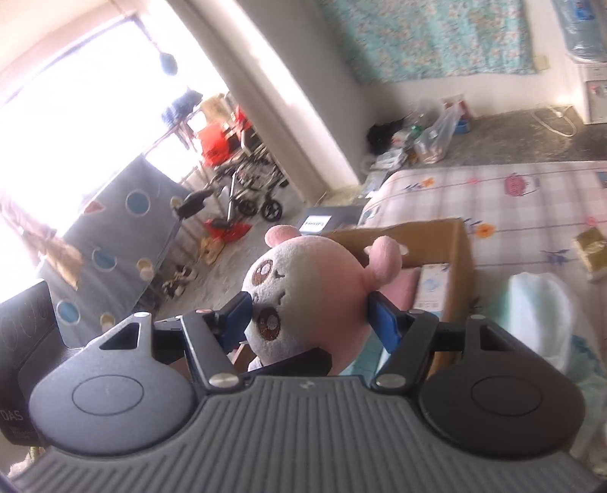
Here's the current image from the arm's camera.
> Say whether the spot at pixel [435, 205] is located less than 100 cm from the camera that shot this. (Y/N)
Y
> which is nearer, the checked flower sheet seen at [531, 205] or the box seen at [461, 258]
The box
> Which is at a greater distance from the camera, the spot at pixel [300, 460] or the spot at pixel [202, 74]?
The spot at pixel [202, 74]
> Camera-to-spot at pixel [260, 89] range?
154.4 cm
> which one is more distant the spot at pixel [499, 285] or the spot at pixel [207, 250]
The spot at pixel [207, 250]
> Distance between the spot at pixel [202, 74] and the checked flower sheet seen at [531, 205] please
272.8 cm
